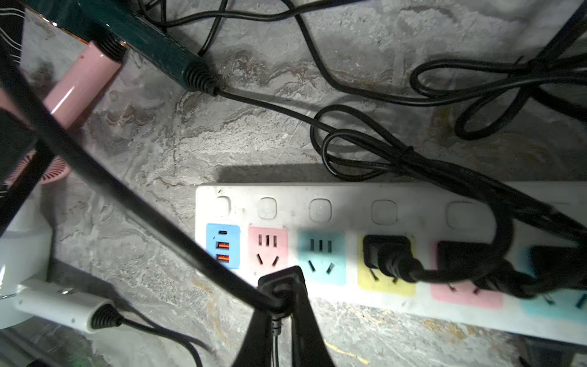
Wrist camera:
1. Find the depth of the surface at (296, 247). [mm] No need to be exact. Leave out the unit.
155
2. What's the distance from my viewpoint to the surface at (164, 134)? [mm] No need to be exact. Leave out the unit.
240
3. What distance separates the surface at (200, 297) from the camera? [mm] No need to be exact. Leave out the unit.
215
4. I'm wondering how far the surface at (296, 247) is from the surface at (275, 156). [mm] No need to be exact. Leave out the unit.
81
